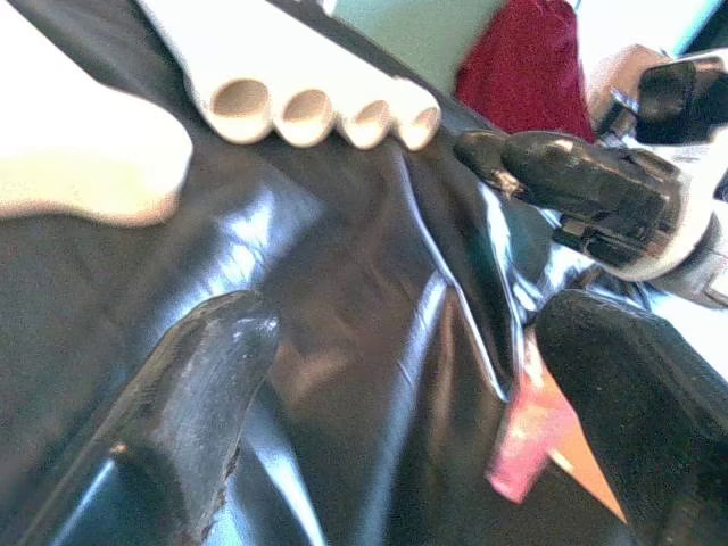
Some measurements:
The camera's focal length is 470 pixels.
Straight-line distance, the surface at [573, 147] to the surface at [573, 397]: 12.7 cm.
The estimated distance from the surface at [420, 274] to the surface at [313, 433] is 9.4 cm.
The surface at [573, 397] lies at roughly 8.9 cm from the camera.
